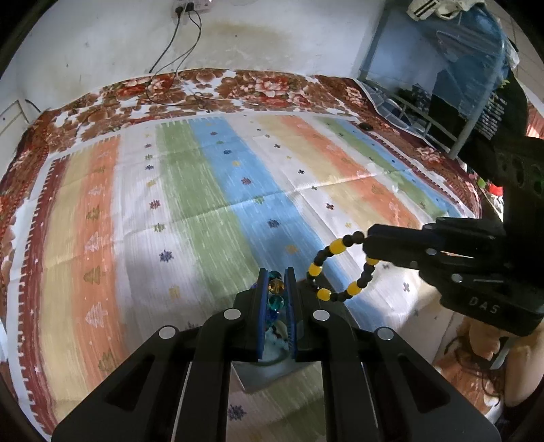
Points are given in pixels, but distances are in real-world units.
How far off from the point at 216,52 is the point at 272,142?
71.4cm

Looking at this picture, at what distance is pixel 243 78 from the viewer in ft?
2.635

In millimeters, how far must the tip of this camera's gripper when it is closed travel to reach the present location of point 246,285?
166

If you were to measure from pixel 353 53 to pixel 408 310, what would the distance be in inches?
60.25

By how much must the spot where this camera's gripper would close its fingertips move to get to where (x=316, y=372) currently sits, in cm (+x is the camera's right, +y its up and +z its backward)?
(5.2, -15.3, -8.5)

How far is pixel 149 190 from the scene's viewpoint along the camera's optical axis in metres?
0.353

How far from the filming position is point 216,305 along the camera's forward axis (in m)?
0.256

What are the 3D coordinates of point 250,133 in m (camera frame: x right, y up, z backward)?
(-0.074, 0.267, -0.570)

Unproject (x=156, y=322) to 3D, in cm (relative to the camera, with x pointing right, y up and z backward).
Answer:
(-15.2, -12.4, -21.4)

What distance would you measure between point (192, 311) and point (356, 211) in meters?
0.382

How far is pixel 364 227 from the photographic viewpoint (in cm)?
41.1

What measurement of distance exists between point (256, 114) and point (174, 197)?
493 millimetres

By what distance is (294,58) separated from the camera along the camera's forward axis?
0.931 meters

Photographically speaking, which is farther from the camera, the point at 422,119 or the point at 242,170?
the point at 422,119

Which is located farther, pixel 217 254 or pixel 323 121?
pixel 323 121

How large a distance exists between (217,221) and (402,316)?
359 mm

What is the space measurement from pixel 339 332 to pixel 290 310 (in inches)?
0.93

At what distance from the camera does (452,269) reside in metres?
0.083

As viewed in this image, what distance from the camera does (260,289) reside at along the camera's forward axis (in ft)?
0.326

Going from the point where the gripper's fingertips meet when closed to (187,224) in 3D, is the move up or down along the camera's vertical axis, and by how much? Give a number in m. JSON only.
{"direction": "up", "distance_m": 0.035}

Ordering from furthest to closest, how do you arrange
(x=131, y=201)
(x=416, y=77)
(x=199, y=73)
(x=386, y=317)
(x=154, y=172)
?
(x=416, y=77), (x=199, y=73), (x=154, y=172), (x=131, y=201), (x=386, y=317)

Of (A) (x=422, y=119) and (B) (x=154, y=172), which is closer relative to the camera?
(B) (x=154, y=172)

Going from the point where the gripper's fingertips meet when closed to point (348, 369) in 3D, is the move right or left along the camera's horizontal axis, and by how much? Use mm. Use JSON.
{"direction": "right", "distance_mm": 22}

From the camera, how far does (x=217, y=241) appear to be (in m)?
0.323

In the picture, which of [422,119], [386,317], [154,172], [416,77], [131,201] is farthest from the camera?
[416,77]

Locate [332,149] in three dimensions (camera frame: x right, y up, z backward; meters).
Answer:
(0.178, 0.237, -0.614)

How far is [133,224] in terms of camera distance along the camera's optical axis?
0.299 metres
